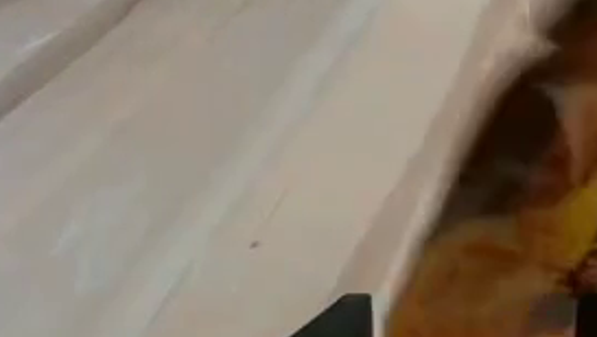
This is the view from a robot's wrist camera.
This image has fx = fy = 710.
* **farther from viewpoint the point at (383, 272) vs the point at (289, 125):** The point at (289, 125)
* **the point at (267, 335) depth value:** 164 millimeters
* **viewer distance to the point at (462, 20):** 258 millimeters
